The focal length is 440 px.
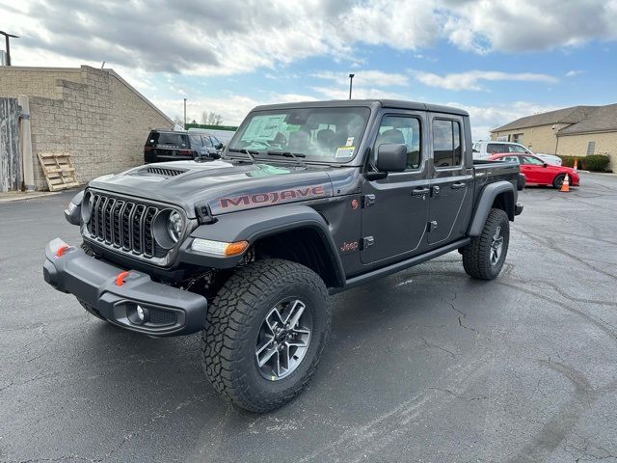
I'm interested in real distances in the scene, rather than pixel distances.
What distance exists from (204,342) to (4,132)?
37.1ft

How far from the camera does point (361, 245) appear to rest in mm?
3414

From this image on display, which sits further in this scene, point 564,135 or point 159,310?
point 564,135

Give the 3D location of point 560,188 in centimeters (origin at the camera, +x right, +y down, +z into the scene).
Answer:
(997, -170, 1745)

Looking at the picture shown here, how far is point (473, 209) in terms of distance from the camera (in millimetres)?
4953

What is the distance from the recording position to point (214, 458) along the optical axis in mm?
2324

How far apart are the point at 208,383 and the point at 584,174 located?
33472 mm

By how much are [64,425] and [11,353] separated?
45.8 inches

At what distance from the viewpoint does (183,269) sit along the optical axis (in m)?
2.57

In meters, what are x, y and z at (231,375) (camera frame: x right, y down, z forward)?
(-0.42, 0.79, 2.43)

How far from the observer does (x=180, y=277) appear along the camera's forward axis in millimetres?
2637

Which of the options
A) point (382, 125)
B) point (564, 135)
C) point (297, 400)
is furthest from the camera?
point (564, 135)

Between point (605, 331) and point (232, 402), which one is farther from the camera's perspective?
point (605, 331)

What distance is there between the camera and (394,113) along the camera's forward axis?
12.2ft

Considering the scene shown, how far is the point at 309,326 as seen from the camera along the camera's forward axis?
2938mm

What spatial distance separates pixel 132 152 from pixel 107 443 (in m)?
16.8

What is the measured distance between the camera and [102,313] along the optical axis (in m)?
2.46

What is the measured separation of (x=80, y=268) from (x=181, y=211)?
85cm

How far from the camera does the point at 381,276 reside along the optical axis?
366 centimetres

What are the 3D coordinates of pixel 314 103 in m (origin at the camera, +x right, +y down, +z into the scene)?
(0.06, -1.13, 3.89)

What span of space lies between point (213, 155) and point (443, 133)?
2.28 metres

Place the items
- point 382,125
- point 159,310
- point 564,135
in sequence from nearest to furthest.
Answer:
1. point 159,310
2. point 382,125
3. point 564,135

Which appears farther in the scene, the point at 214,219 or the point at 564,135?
the point at 564,135
